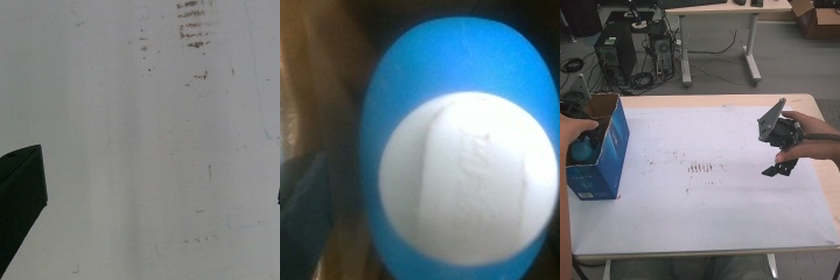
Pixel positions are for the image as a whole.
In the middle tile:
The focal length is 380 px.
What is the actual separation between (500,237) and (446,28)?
1.99 inches

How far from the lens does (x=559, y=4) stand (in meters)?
0.154

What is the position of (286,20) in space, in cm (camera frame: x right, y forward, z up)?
(-3.7, 10.3, 3.3)

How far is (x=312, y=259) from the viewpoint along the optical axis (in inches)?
3.19

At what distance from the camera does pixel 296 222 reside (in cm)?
7.3

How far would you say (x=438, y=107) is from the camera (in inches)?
2.61

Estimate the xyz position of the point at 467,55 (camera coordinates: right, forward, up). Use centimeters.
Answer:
(1.1, 8.6, 1.9)

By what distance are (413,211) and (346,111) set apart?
0.300ft

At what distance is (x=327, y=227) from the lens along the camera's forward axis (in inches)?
3.60

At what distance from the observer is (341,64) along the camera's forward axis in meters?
0.152

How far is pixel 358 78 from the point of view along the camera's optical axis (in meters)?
0.177

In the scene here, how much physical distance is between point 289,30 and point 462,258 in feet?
0.254

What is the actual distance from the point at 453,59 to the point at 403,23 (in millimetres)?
168

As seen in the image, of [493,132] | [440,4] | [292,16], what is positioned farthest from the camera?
[440,4]

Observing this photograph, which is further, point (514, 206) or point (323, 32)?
point (323, 32)

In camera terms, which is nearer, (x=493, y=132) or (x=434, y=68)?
(x=493, y=132)

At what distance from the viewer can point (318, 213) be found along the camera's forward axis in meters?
0.085
